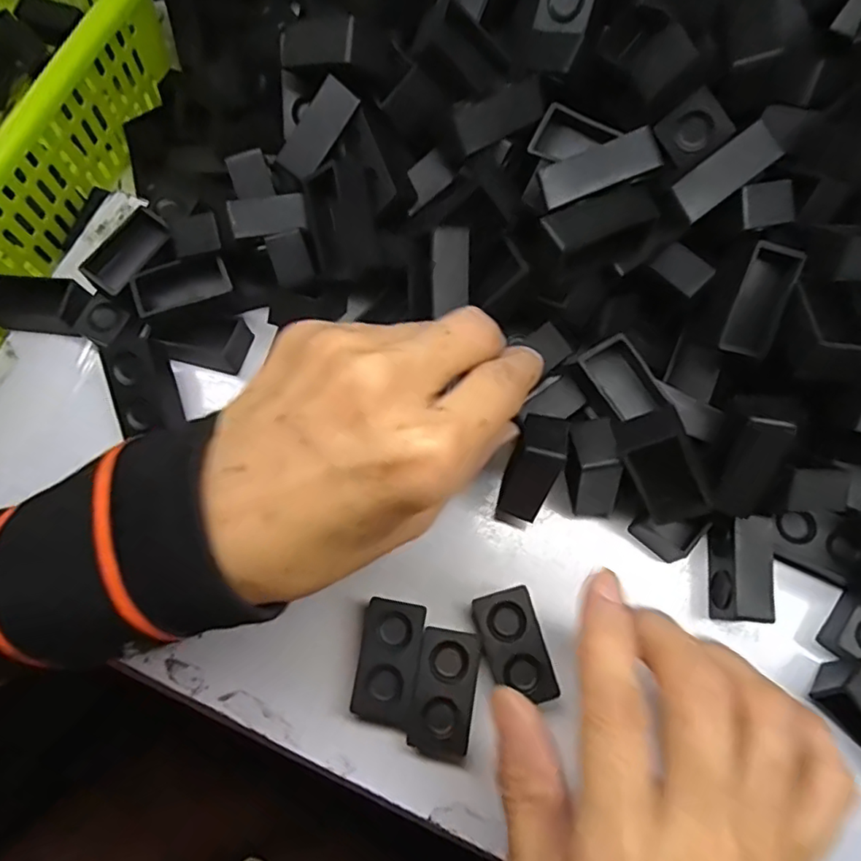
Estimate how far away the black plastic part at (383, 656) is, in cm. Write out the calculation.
Opposite edges: (398, 601), (375, 724)
True span ≈ 5.0 cm
Span in pixels = √((398 - 375)² + (724 - 601)²) = 125 px
Focal length ≈ 580 px
Depth = focal length × true span / span in pixels = 580 × 5.0 / 125 = 23.2 cm
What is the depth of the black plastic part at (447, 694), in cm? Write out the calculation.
Opposite edges: (456, 631), (433, 758)
True span ≈ 5.1 cm
Span in pixels = √((456 - 433)² + (758 - 631)²) = 129 px
Depth = focal length × true span / span in pixels = 580 × 5.1 / 129 = 22.9 cm
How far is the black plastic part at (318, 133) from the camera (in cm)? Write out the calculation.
Opposite edges: (346, 87), (289, 171)
True span ≈ 4.1 cm
Span in pixels = √((346 - 289)² + (171 - 87)²) = 102 px
Depth = focal length × true span / span in pixels = 580 × 4.1 / 102 = 23.3 cm
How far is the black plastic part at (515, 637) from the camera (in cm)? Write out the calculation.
Opposite edges: (500, 590), (536, 704)
True span ≈ 4.7 cm
Span in pixels = √((536 - 500)² + (704 - 590)²) = 120 px
Depth = focal length × true span / span in pixels = 580 × 4.7 / 120 = 22.7 cm
